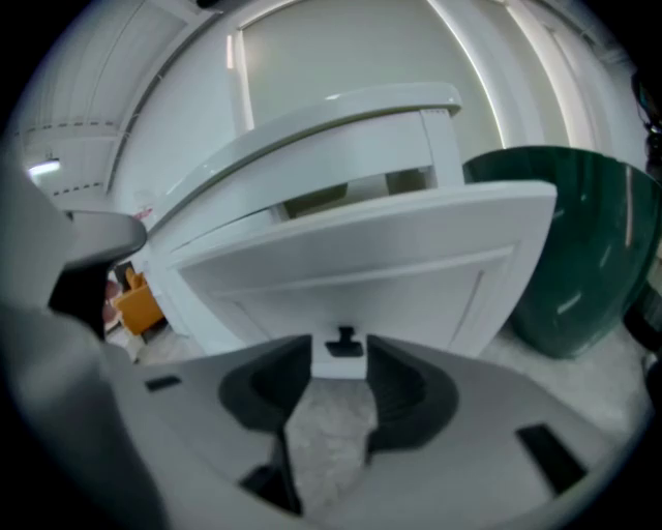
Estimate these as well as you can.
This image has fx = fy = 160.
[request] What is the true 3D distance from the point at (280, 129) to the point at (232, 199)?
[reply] approximately 16.6 centimeters
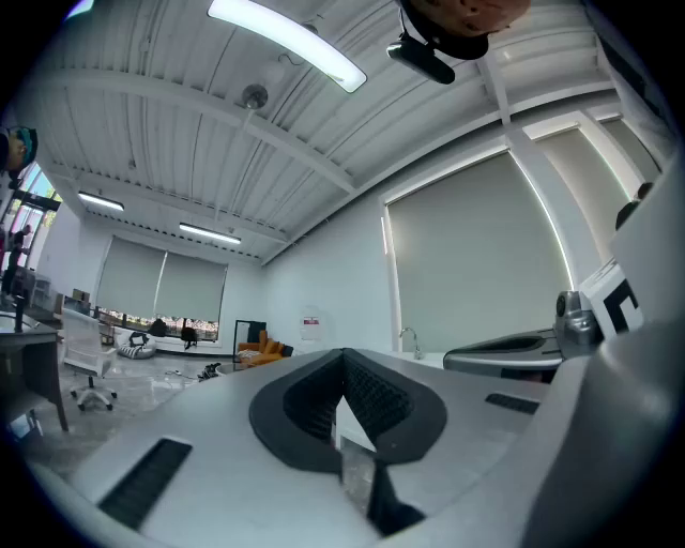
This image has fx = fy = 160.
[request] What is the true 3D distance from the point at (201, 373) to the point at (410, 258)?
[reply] approximately 376.6 centimeters
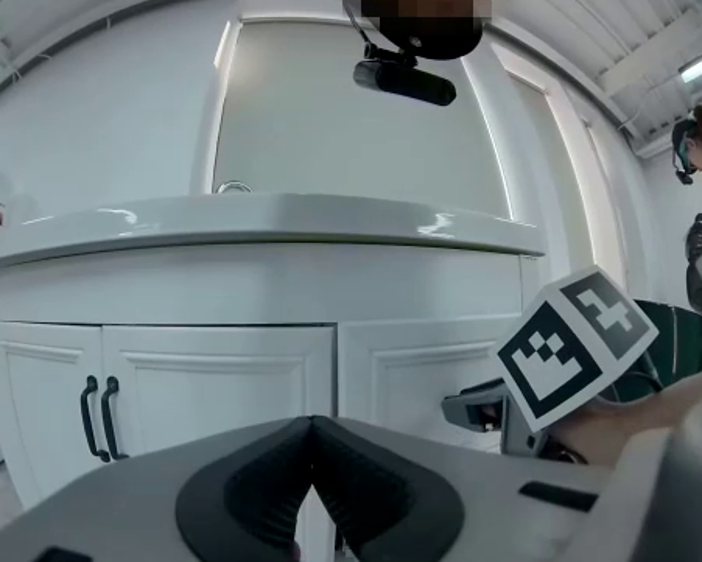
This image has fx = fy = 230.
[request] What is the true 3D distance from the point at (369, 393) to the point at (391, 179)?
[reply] approximately 99.7 centimeters
